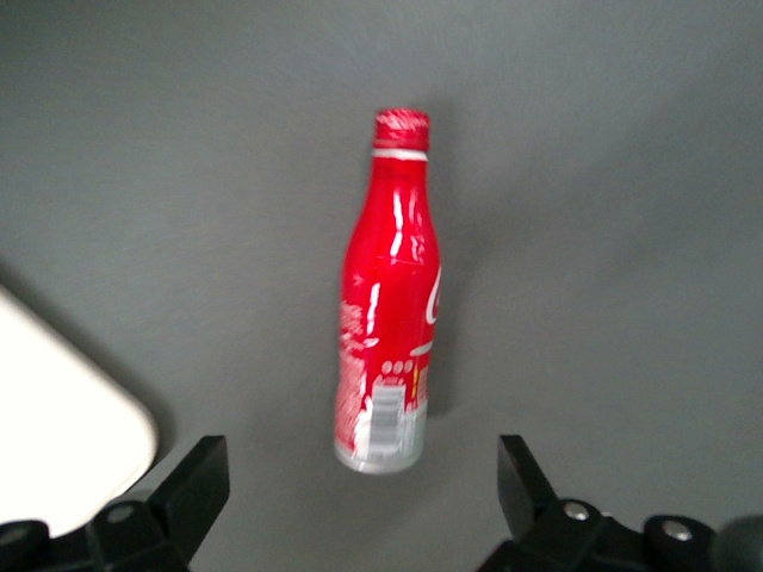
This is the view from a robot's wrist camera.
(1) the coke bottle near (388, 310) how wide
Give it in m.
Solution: My estimate is 0.045 meters.
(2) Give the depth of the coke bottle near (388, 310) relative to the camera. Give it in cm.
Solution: 19.9 centimeters, roughly.
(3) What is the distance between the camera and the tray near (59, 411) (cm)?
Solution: The tray near (59, 411) sits about 27.6 centimeters away.
